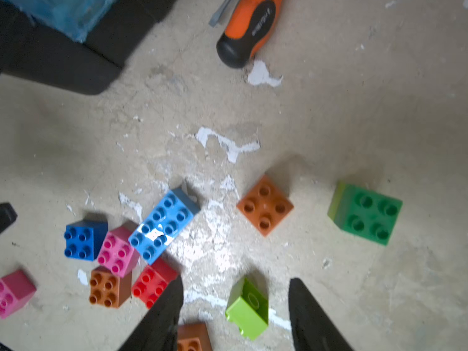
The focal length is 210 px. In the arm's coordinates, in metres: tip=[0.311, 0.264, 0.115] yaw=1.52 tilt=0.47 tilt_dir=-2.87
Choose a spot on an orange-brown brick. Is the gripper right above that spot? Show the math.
Orange-brown brick: at (264, 204)
Where the gripper would land: (252, 225)
Gap right in the image: about 0.013 m
Gap up in the image: about 0.026 m
Image right, in the arm's axes = (cos(yaw), sin(yaw)) = (cos(1.52), sin(1.52)) = (0.051, 0.999)
Image up, in the arm's axes = (-sin(yaw), cos(yaw)) = (-0.999, 0.051)
Move = gap right * image right + gap up * image up = 0.013 * (0.051, 0.999) + 0.026 * (-0.999, 0.051) = (-0.025, 0.014) m
Target = tip + move = (0.311, 0.264) + (-0.025, 0.014) = (0.286, 0.278) m
Distance to move = sqrt((-0.025)^2 + 0.014^2) = 0.029 m
Lined up (within 0.02 m)? 0.029 >= 0.02, so no
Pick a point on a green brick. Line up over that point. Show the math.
Green brick: at (366, 213)
Where the gripper would land: (252, 225)
Gap right in the image: about 0.082 m
Gap up in the image: about 0.022 m
Image right, in the arm's axes = (cos(yaw), sin(yaw)) = (cos(1.52), sin(1.52)) = (0.051, 0.999)
Image up, in the arm's axes = (-sin(yaw), cos(yaw)) = (-0.999, 0.051)
Move = gap right * image right + gap up * image up = 0.082 * (0.051, 0.999) + 0.022 * (-0.999, 0.051) = (-0.018, 0.083) m
Target = tip + move = (0.311, 0.264) + (-0.018, 0.083) = (0.293, 0.347) m
Distance to move = sqrt((-0.018)^2 + 0.083^2) = 0.085 m
Lined up already (within 0.02 m)? 0.085 >= 0.02, so no
